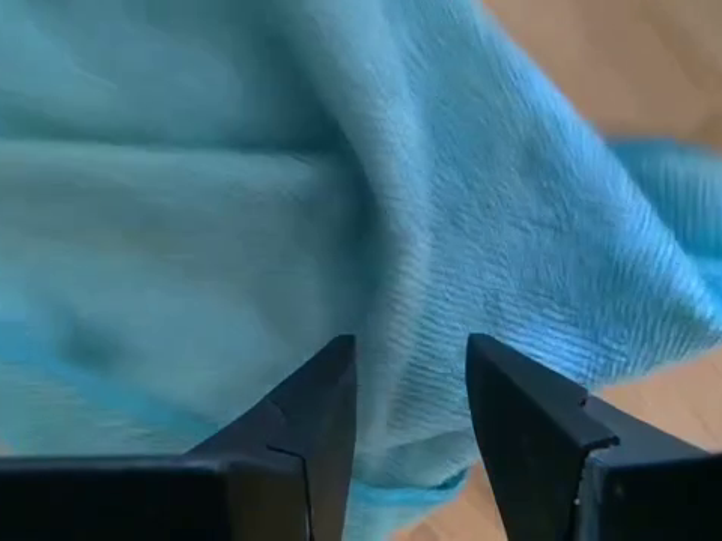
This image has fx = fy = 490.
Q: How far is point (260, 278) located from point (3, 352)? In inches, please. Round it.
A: 3 in or so.
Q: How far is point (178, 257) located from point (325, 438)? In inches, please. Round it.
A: 3 in or so.
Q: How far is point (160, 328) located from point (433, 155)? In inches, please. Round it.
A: 3 in or so.
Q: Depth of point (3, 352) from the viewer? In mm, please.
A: Somewhere near 126 mm.
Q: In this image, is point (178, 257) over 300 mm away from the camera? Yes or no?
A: no
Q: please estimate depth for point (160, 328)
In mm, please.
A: Its depth is about 128 mm.
